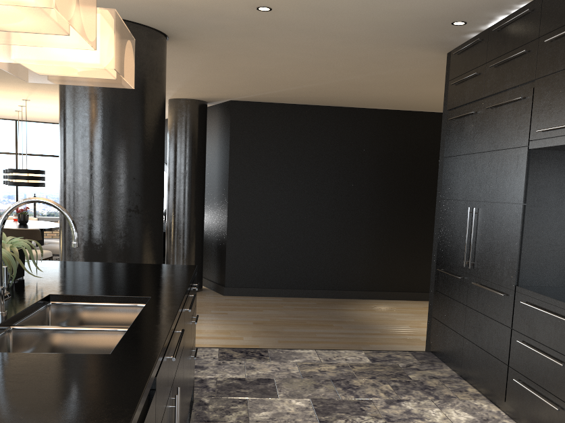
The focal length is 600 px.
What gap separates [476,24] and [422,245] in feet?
15.9

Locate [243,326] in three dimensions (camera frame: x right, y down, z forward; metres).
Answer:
(-0.44, 1.29, 6.63)

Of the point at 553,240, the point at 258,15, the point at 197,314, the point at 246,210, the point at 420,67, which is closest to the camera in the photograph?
the point at 553,240

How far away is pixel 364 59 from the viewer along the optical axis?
5482mm

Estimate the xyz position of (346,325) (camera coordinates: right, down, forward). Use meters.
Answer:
(0.75, 1.33, 6.88)

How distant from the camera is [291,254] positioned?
852 cm

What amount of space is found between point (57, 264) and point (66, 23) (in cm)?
164

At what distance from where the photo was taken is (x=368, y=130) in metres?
8.54

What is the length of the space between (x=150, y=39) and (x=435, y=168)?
5.13 meters

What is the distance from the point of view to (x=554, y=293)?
335 cm

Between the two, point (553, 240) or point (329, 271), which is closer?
point (553, 240)

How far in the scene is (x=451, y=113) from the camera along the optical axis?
4.89 metres

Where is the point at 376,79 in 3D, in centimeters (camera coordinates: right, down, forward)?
(99, -138, 642)

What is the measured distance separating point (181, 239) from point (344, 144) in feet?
8.81

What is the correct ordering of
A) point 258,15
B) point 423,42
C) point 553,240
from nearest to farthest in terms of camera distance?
1. point 553,240
2. point 258,15
3. point 423,42

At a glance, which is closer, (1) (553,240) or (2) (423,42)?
(1) (553,240)

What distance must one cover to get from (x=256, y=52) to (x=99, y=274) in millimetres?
2947

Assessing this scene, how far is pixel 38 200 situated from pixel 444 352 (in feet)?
11.7

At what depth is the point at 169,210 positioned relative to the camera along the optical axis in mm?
8582

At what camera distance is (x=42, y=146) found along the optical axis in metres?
12.9

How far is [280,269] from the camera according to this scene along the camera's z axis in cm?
851

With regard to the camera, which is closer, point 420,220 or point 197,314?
point 197,314

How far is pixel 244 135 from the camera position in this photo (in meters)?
8.39
